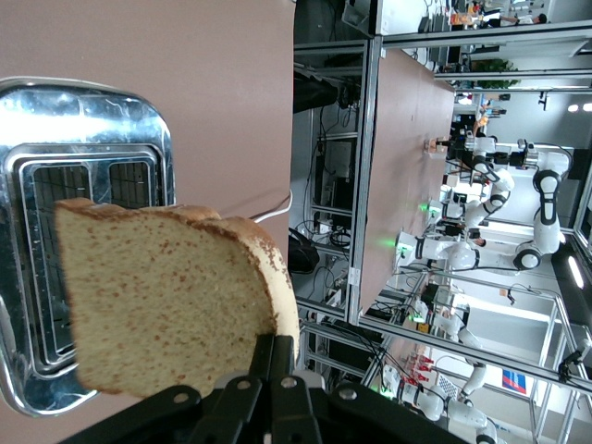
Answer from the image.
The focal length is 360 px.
Determine the distance from the brown bread slice seen at (176, 305) to the point at (388, 199).
About 64.1 inches
Of the point at (27, 72) and the brown bread slice seen at (176, 305), which one is farther from the camera?
The point at (27, 72)
Depth of the point at (375, 163) from the viewer?
About 57.0 inches
